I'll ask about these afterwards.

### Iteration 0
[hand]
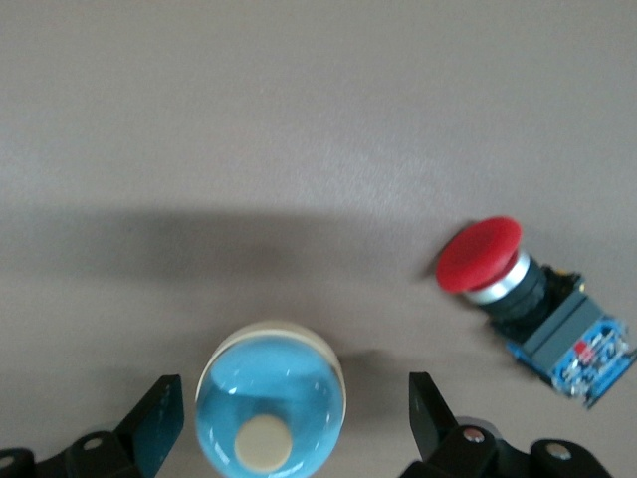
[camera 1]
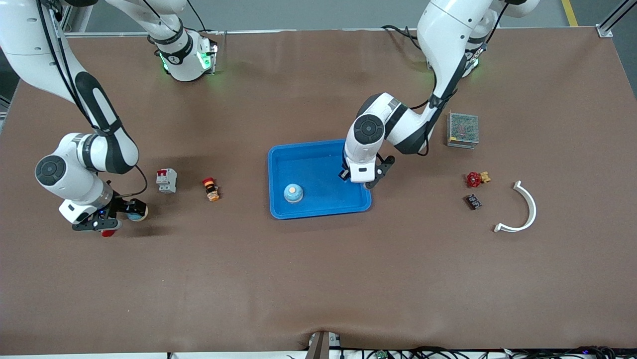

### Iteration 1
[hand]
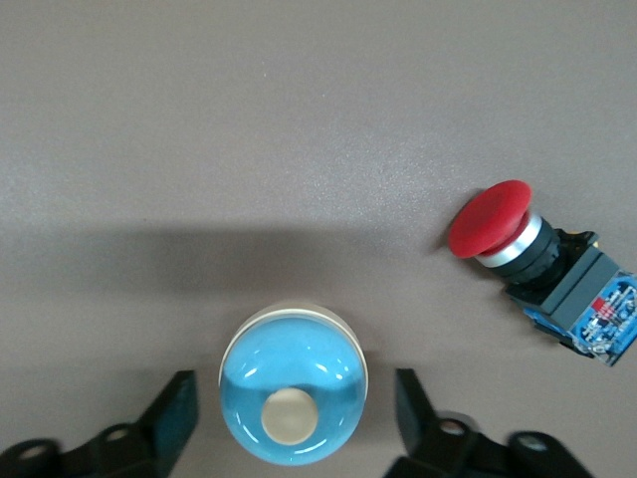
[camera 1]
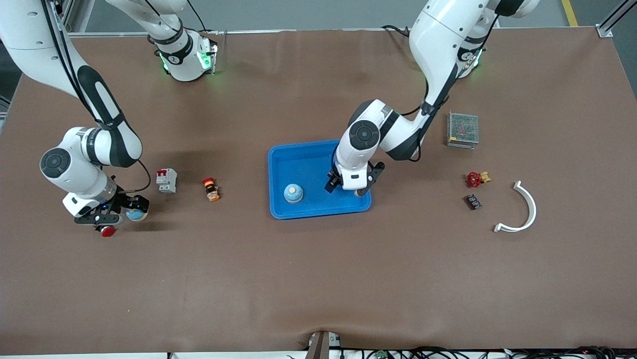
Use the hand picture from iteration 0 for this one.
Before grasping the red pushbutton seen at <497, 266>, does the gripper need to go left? no
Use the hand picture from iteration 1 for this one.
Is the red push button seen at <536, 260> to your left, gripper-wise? no
